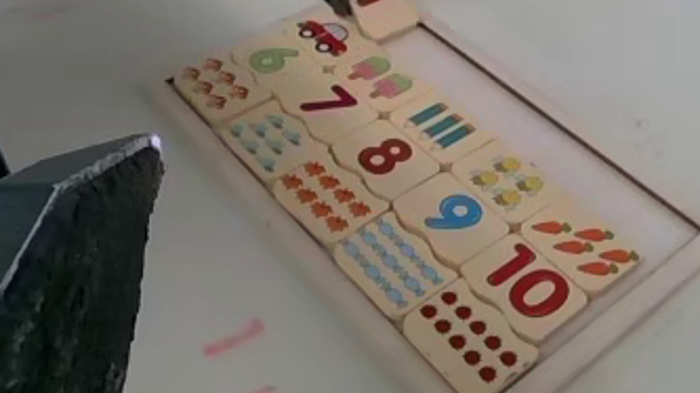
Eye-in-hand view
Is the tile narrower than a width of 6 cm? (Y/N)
Y.
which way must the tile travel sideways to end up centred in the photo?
Left.
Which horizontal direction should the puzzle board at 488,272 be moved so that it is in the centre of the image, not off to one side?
Left.
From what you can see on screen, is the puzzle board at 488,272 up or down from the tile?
Up.
